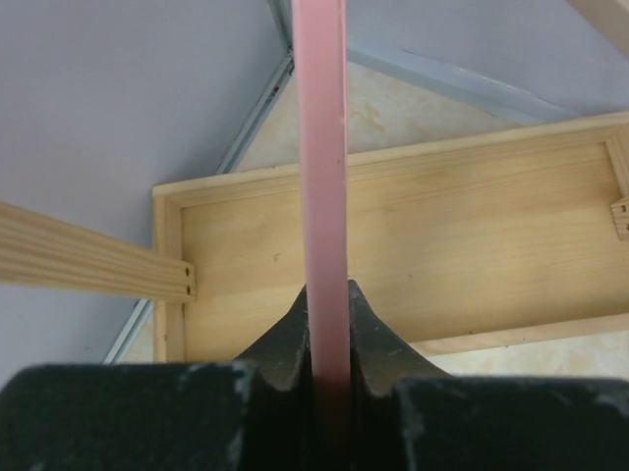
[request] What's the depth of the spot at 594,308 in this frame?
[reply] 45.1 cm
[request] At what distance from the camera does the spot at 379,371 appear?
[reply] 7.2 cm
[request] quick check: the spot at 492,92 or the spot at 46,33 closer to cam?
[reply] The spot at 46,33
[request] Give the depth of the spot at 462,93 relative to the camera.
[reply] 55.6 cm
